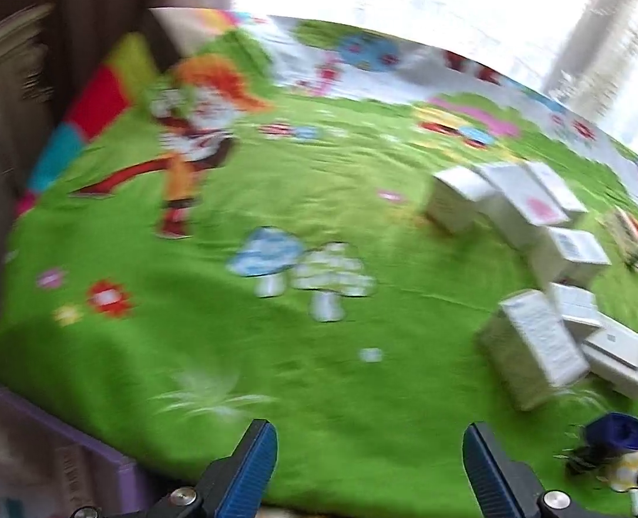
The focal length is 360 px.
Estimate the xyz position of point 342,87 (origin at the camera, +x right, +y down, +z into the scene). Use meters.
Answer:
(0.026, -0.251, 0.483)

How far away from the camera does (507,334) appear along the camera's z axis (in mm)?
208

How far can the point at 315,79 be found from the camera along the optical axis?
0.49 m

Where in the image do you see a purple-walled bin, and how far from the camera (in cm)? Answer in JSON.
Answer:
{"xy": [131, 489], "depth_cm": 14.9}

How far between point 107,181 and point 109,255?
8.2 centimetres

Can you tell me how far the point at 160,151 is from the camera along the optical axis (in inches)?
12.80

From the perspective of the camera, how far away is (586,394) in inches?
8.32

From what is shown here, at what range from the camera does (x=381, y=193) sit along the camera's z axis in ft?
1.07

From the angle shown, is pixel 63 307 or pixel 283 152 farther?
pixel 283 152

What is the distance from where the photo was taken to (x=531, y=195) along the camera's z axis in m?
0.31

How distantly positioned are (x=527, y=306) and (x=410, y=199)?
0.15 m

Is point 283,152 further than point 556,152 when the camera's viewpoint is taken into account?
No

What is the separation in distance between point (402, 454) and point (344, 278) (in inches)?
4.96

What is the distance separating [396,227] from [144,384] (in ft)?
0.73

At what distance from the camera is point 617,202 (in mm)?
424

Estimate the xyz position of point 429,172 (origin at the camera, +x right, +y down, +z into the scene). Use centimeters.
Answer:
(11.1, -9.4, 36.1)

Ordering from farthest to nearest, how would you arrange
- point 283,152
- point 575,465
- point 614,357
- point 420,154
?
1. point 420,154
2. point 283,152
3. point 614,357
4. point 575,465

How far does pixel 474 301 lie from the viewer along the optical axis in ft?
0.84
